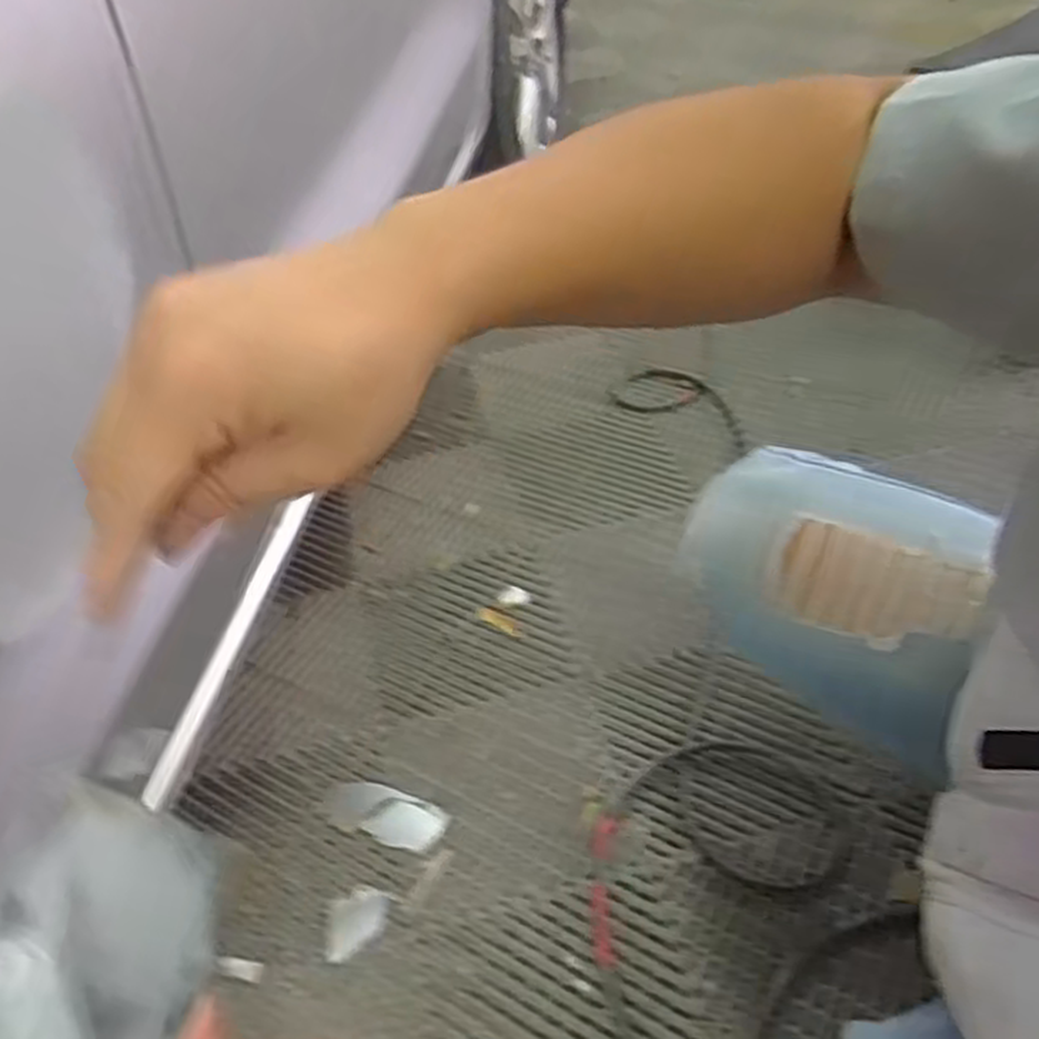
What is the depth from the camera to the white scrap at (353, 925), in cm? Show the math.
Edge pixels: (355, 888), (355, 955)
Actual size across the view ≈ 5.7 cm
Size in pixels = 955 − 888 = 67 px
Focal length ≈ 930 px
Distance = focal length × actual size ÷ size in pixels = 930 × 5.7 ÷ 67 = 79.1 cm
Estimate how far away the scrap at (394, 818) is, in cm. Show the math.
Edge pixels: (328, 795), (443, 836)
Actual size across the view ≈ 11.1 cm
Size in pixels = √((443 − 328)² + (836 − 795)²) = 122 px
Distance = focal length × actual size ÷ size in pixels = 930 × 11.1 ÷ 122 = 84.6 cm
